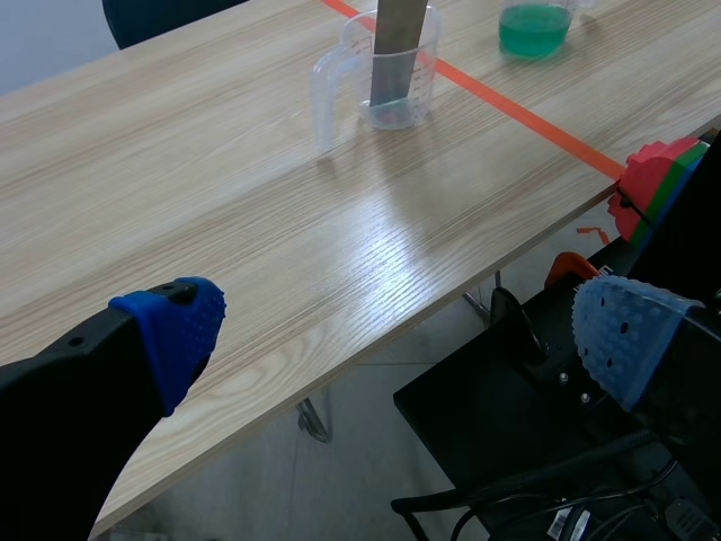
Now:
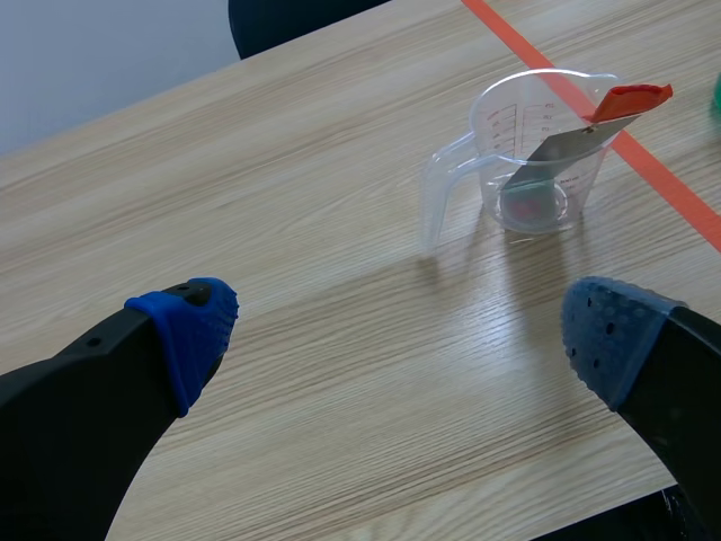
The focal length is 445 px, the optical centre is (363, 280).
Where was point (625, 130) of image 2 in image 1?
[449, 63]
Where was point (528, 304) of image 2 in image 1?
[401, 174]
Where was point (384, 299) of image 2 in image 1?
[296, 188]
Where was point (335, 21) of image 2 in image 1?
[207, 17]
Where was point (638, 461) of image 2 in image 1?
[493, 240]
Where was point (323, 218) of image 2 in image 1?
[232, 147]
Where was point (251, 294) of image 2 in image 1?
[180, 208]
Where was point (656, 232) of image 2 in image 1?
[479, 117]
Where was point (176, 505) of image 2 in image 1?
hidden
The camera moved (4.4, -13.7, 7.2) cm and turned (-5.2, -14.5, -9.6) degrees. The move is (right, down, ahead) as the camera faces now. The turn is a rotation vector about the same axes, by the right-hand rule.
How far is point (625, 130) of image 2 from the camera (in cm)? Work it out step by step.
In image 1: (449, 63)
Lens distortion: small
Corrected for the turn = (449, 63) rotated by (5.2, 14.5, 9.6) degrees = (629, 16)
Disparity in y = 16 - 130 = -114 px
Pixels from centre = 16 - 280 = -264 px
Depth = (focal length * move down - pixels from centre * move ahead) / disparity = (445 * (-13.7) - (-264) * 7.2) / (-114) = (-6096.5 - (-1900.8)) / (-114) = -4195.7 / (-114) = 36.8 cm
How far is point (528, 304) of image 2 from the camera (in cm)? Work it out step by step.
In image 1: (401, 174)
Lens distortion: small
Corrected for the turn = (401, 174) rotated by (5.2, 14.5, 9.6) degrees = (545, 141)
Disparity in y = 141 - 304 = -163 px
Pixels from centre = 141 - 280 = -139 px
Depth = (focal length * move down - pixels from centre * move ahead) / disparity = (445 * (-13.7) - (-139) * 7.2) / (-163) = (-6096.5 - (-1000.8)) / (-163) = -5095.7 / (-163) = 31.3 cm
